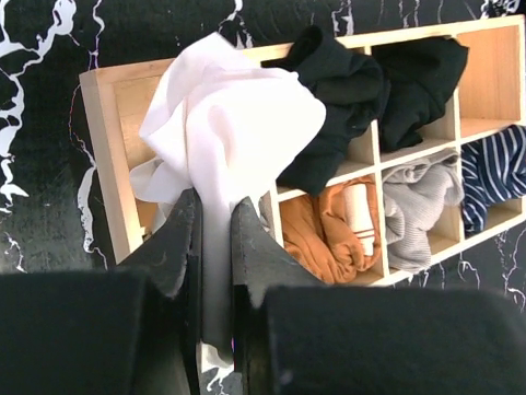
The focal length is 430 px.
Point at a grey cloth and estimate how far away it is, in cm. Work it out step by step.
Position in the image: (420, 186)
Endpoints: (420, 159), (428, 265)
Apparent size = √((428 - 420)² + (265 - 159)²) = 106 px
Actual size ≈ 7.0 cm
Distance = focal length · actual size / apparent size = 430 · 7.0 / 106 = 28.4 cm
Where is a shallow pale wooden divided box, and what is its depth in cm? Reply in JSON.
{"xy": [489, 101], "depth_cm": 33.5}
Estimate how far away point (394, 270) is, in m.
0.277
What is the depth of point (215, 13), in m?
0.258
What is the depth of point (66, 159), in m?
0.229
